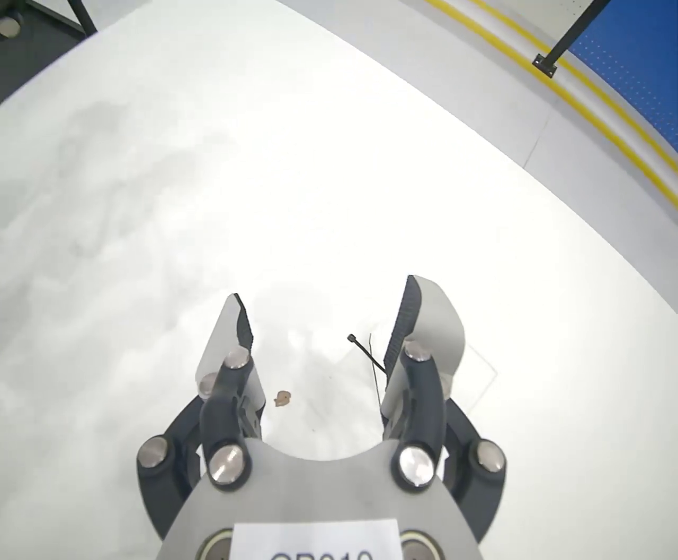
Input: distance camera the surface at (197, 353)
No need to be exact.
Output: 8 inches
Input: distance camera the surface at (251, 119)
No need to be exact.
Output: 11 inches
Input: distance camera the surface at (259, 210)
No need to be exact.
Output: 10 inches
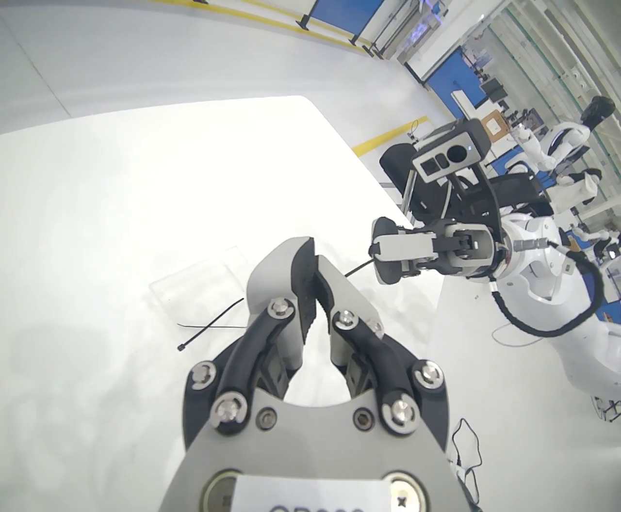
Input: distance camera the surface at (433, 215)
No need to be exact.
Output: 44 inches
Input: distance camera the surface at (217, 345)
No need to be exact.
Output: 10 inches
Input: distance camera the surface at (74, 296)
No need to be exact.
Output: 8 inches
